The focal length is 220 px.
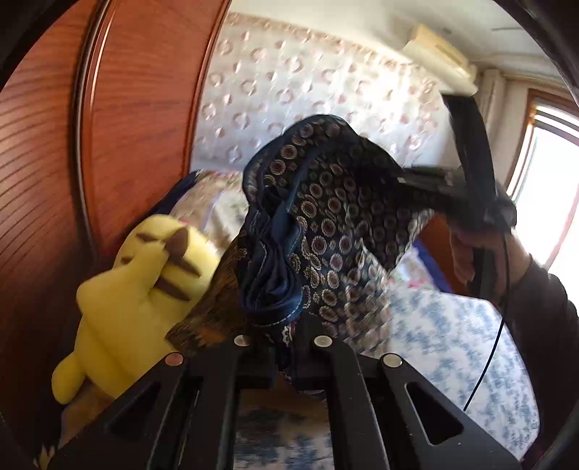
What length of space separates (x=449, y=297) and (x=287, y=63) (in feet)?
6.268

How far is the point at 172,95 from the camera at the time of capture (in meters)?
0.614

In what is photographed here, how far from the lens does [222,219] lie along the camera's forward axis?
2.546ft

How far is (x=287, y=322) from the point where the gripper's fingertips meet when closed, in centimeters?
3.7

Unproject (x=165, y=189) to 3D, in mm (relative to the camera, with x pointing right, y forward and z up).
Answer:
(-509, 850, 238)

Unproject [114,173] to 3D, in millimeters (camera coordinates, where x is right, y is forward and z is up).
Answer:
(-471, 469, 197)

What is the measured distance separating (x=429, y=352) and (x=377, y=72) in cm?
205.2

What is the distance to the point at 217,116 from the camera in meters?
1.651

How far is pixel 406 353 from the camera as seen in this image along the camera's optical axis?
237mm

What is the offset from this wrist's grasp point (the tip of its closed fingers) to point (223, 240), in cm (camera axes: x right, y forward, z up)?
(-19.2, 56.1, 4.7)

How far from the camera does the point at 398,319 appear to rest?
11.22 inches

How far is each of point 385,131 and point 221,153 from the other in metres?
1.464

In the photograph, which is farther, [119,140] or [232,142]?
[232,142]

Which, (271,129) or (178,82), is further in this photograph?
(271,129)

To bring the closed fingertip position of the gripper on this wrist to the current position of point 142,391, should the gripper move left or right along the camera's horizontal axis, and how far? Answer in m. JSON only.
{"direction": "left", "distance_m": 0.044}

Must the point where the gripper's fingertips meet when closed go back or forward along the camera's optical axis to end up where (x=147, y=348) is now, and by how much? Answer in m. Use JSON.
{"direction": "forward", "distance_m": 0.095}

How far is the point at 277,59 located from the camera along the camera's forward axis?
4.475ft

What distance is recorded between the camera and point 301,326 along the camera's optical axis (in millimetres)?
93

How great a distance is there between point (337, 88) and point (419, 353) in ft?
6.289

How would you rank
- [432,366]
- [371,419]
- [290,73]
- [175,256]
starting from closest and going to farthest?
[371,419]
[432,366]
[175,256]
[290,73]

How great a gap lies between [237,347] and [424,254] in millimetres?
1369

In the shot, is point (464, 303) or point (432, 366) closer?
point (432, 366)

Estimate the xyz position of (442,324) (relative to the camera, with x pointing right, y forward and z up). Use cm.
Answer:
(26.7, 29.2, -13.5)

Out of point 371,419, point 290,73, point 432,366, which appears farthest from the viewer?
point 290,73

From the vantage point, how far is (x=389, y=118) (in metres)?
1.577

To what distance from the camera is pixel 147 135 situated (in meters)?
0.574

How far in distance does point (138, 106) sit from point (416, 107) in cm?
208.8
